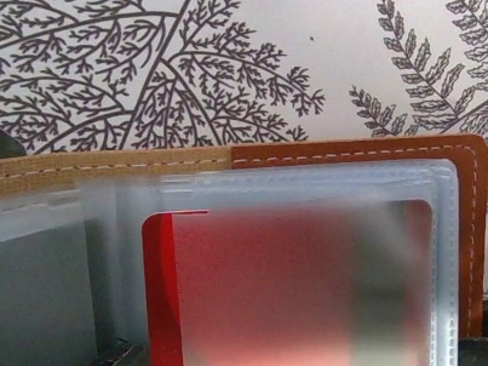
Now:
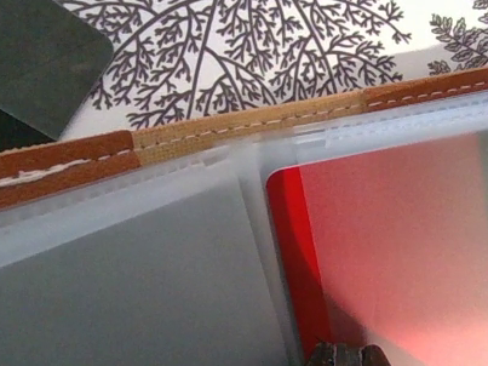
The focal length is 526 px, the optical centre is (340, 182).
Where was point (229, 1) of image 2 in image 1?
[146, 118]
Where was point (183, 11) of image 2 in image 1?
[100, 124]
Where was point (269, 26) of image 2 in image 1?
[182, 142]
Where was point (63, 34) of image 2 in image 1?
out of view
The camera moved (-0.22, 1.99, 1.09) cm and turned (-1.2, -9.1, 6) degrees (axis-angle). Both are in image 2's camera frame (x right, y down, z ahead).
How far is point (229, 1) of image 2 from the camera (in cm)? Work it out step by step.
Match in image 1: (146, 118)
Lens distortion: small
Without the rotation = (146, 118) rotated by (1.2, 9.1, -6) degrees = (230, 125)
Disparity in y = 125 − 1 = 124 px
Pixels from centre = 125 − 182 = -57 px
Depth = (focal length × move down − pixels from centre × move ahead) ÷ disparity = (526 × 1.99 − (-57) × 1.09) ÷ 124 = (1046.74 − (-62.13)) ÷ 124 = 1108.87 ÷ 124 = 8.9 cm
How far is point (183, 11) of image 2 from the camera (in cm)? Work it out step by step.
Match in image 1: (100, 124)
Lens distortion: small
Without the rotation = (100, 124) rotated by (1.2, 9.1, -6) degrees = (189, 136)
Disparity in y = 136 − 11 = 125 px
Pixels from centre = 136 − 182 = -46 px
Depth = (focal length × move down − pixels from centre × move ahead) ÷ disparity = (526 × 1.99 − (-46) × 1.09) ÷ 125 = (1046.74 − (-50.14)) ÷ 125 = 1096.88 ÷ 125 = 8.8 cm
